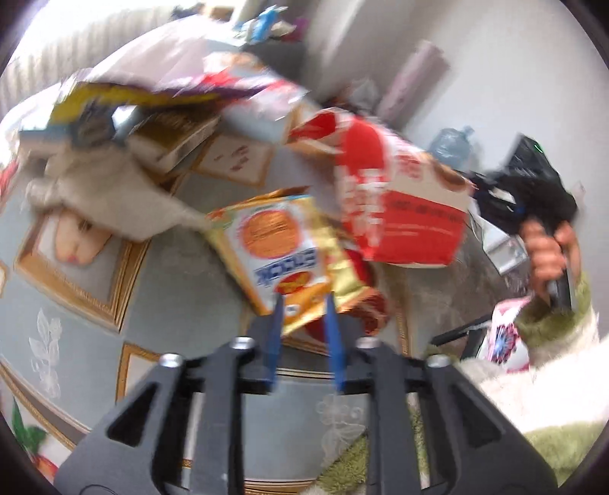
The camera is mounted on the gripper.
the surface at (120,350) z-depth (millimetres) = 84
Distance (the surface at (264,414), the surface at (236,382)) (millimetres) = 59
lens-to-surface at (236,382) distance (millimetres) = 60
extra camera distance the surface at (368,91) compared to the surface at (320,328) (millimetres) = 1215
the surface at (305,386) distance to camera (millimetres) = 112
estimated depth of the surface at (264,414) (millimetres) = 96
